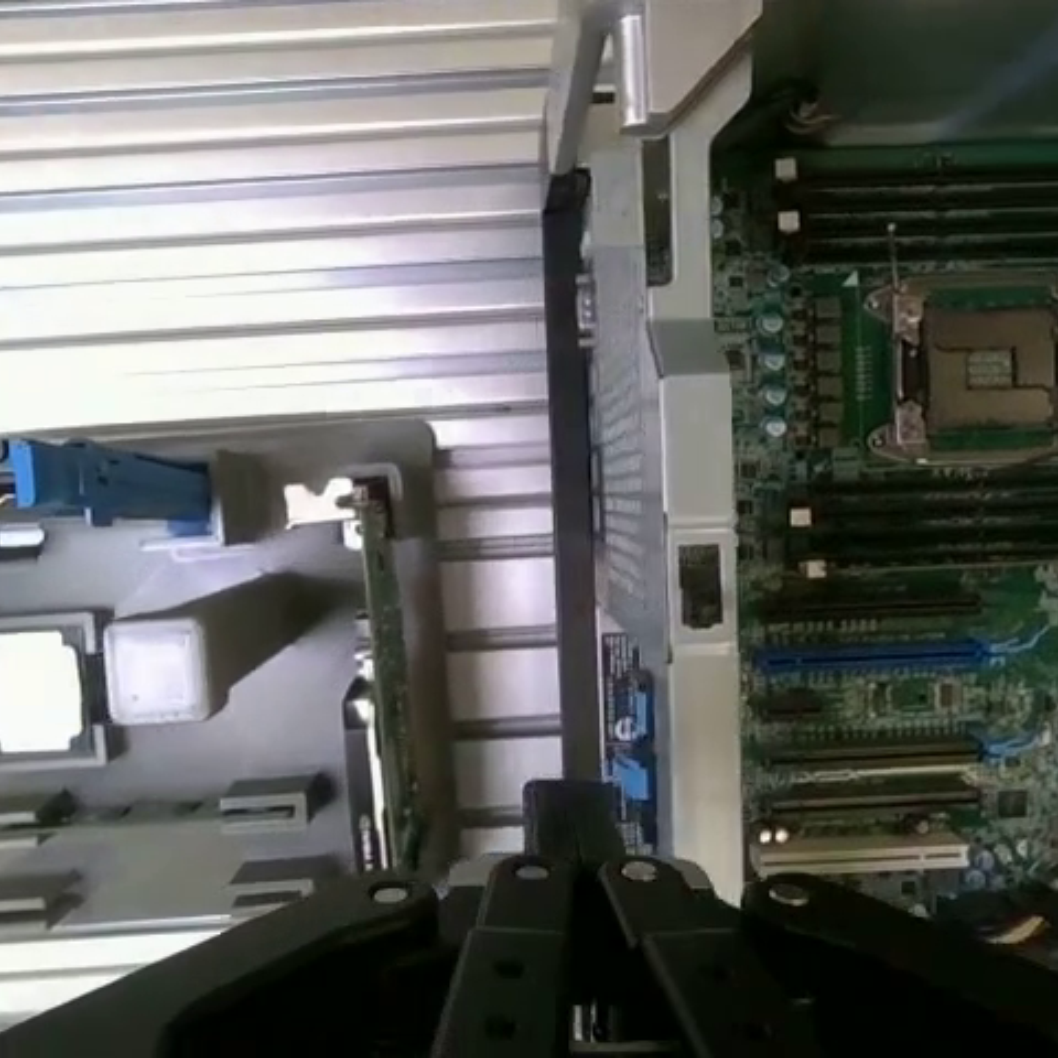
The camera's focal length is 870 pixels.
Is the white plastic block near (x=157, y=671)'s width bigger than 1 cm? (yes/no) Yes
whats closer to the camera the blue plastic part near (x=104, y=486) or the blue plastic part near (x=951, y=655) Going with the blue plastic part near (x=104, y=486).
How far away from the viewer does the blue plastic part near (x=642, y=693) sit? 23.3 cm, roughly.
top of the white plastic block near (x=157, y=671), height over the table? It reaches 14.7 cm.
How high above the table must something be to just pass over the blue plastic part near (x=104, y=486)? It reaches 16.8 cm.
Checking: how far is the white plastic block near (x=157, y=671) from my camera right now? I'd estimate 22.9 cm.
